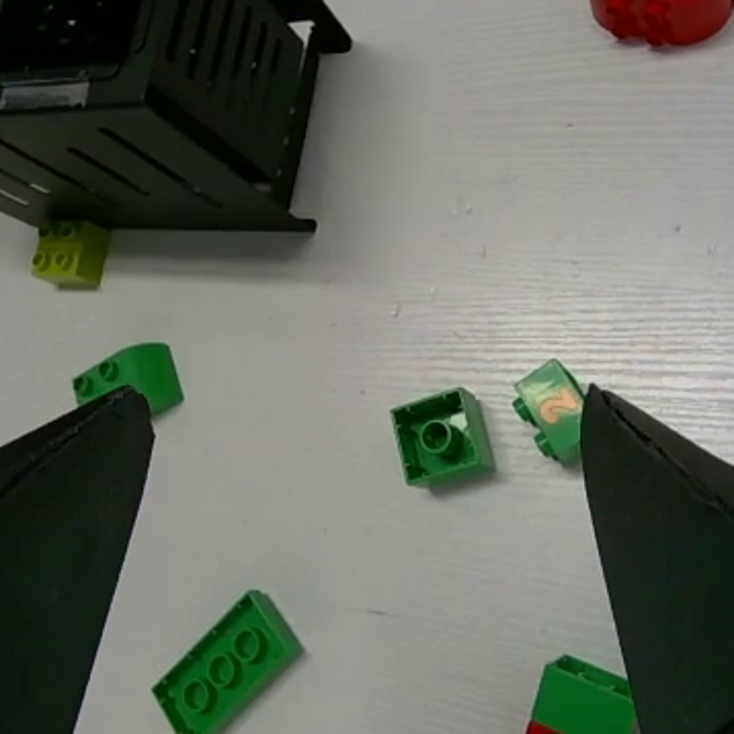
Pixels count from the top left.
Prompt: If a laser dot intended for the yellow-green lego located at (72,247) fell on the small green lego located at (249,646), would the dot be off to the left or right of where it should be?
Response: right

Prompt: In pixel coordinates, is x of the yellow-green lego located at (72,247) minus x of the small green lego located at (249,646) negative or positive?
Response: negative

